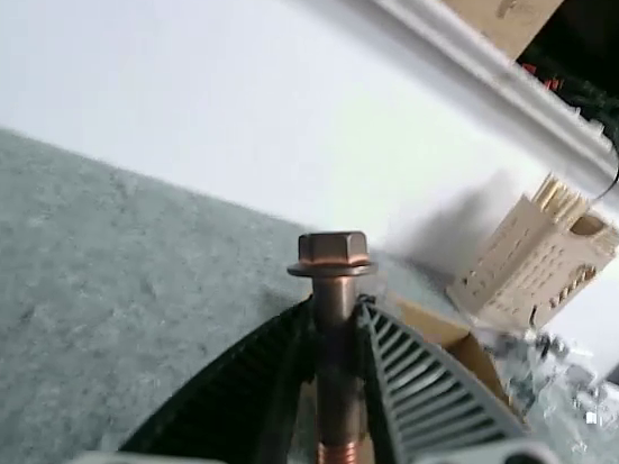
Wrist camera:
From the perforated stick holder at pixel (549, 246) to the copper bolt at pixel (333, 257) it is 0.518 m.
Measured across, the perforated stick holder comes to 0.197 m.
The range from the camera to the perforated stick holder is 0.591 m.
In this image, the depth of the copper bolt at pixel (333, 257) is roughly 0.130 m.
